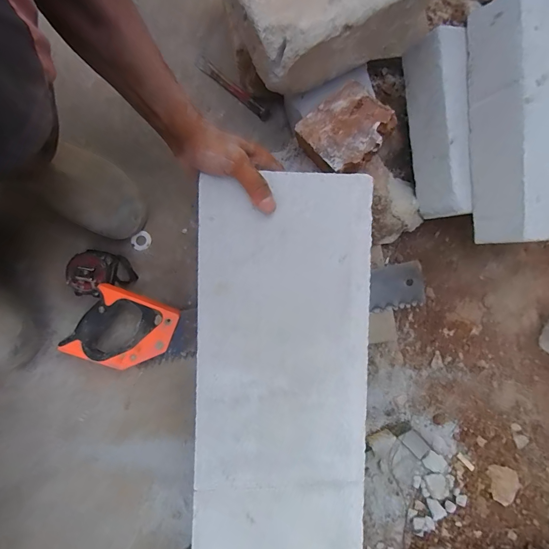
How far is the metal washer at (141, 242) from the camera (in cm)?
55.1
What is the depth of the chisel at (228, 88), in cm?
57.5
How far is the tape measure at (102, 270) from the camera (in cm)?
52.8
